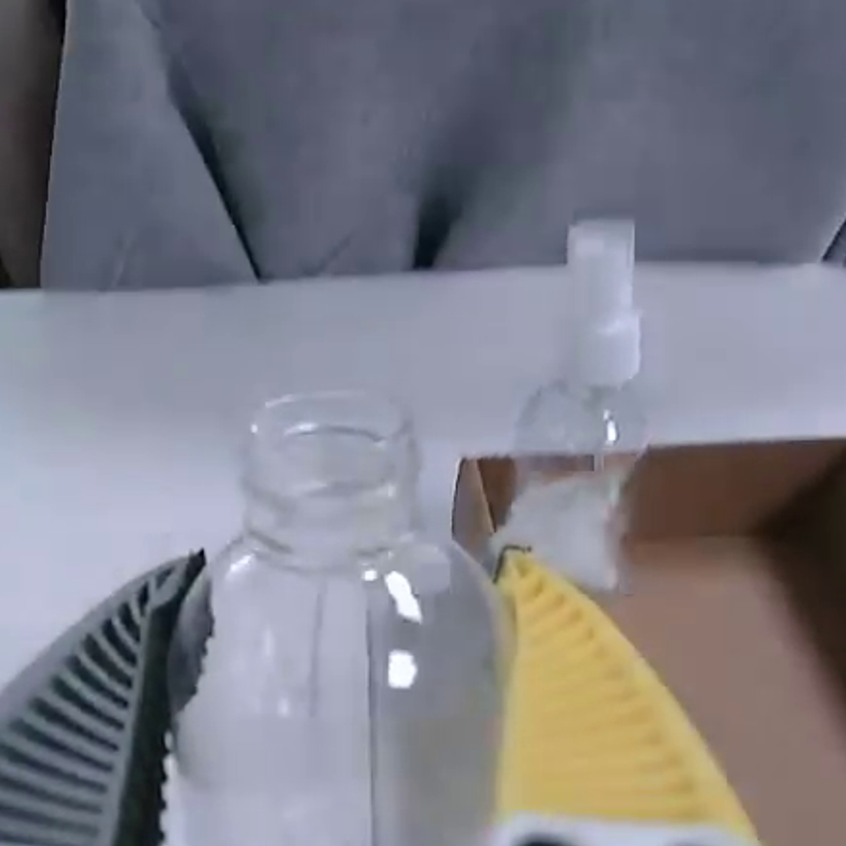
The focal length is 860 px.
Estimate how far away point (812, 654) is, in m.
0.307
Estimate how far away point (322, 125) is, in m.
0.426
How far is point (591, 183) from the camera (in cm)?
42.9
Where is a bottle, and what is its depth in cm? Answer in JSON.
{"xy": [579, 437], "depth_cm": 26.2}
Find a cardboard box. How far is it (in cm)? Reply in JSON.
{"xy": [764, 600], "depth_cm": 32.2}
